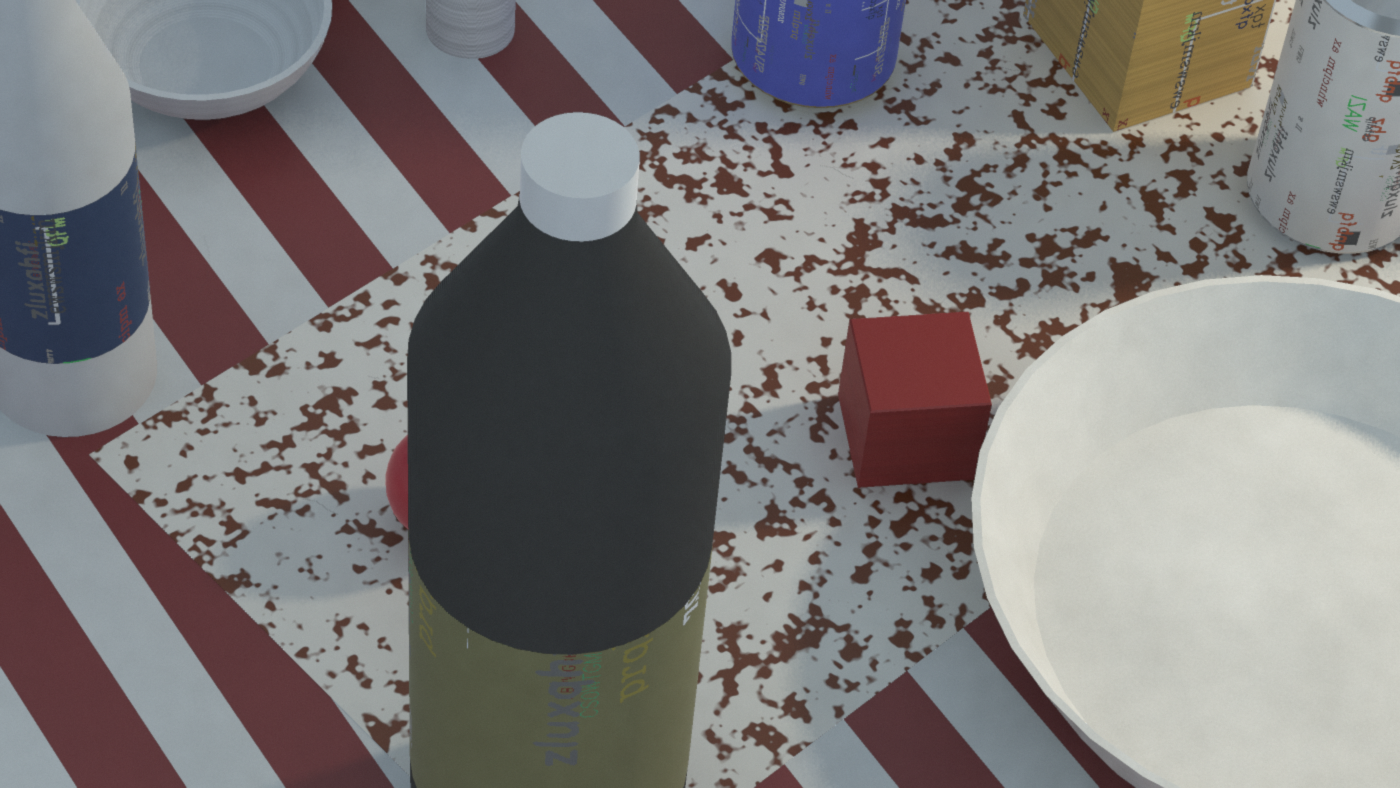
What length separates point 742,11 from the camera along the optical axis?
1.258 metres

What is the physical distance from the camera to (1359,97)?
1.175 meters

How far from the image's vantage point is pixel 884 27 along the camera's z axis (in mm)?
1249

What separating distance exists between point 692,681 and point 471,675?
76 millimetres

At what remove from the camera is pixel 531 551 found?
87.6cm

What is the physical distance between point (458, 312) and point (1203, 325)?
40.0 cm

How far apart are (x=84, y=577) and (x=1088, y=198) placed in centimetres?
41.2

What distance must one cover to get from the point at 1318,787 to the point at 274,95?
1.525 feet

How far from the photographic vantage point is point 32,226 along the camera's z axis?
1.062 metres

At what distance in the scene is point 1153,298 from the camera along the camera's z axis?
1161 mm

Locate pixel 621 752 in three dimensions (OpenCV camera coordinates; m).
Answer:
(-0.023, 0.106, 0.958)

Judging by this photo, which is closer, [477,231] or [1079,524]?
[1079,524]

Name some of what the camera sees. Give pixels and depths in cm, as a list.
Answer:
- bowl (210, 50): 126.8 cm
- bottle (562, 487): 85.3 cm

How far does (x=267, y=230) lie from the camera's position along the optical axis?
1215mm

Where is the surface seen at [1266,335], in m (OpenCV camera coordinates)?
(0.205, -0.021, 1.176)

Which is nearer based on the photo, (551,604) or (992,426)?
(551,604)

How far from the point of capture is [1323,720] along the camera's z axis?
3.602ft
